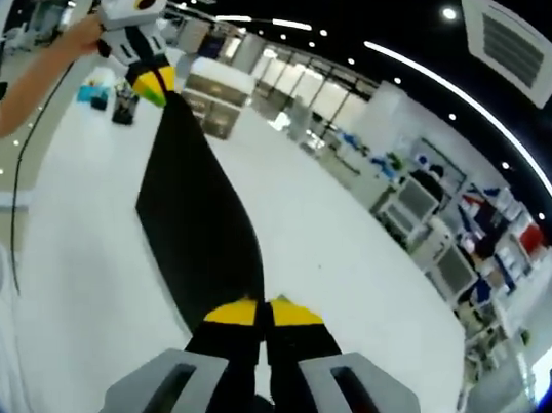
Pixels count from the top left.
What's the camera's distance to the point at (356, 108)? 492.0 centimetres
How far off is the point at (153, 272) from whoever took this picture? 28.7 centimetres
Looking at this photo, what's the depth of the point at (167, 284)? 27.3 centimetres
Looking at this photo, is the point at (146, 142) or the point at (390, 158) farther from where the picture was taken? the point at (390, 158)
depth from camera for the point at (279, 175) 78.5 centimetres
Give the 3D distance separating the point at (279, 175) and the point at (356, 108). 521.8 centimetres
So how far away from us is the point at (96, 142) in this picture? 40.9 centimetres
